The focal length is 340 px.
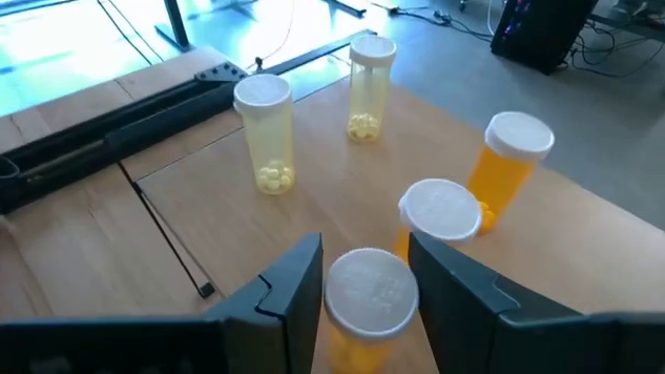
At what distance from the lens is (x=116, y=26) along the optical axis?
249.8cm

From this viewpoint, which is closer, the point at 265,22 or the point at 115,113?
the point at 115,113

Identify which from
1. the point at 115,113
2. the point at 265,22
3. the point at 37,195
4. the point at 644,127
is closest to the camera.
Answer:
the point at 37,195

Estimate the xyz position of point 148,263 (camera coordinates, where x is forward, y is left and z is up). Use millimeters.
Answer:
(321, 173, -72)

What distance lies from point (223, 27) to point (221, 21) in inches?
4.17

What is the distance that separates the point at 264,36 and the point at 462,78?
1412 millimetres

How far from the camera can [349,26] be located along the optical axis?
2.589 meters

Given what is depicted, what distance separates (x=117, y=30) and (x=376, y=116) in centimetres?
296.0

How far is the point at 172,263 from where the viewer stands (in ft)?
1.057

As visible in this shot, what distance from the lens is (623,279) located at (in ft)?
0.535

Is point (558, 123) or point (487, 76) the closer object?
point (558, 123)

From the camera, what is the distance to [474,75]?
7.069ft

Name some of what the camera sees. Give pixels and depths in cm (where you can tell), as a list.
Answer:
- white cap (371,293): 8.9 cm
- orange bottle (357,349)

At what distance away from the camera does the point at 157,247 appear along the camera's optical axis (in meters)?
0.333

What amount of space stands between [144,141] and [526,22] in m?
2.478

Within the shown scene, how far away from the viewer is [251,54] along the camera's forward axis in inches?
89.51

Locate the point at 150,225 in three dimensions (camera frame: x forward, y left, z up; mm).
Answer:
(350, 186, -39)

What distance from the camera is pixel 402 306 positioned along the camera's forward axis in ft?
0.288
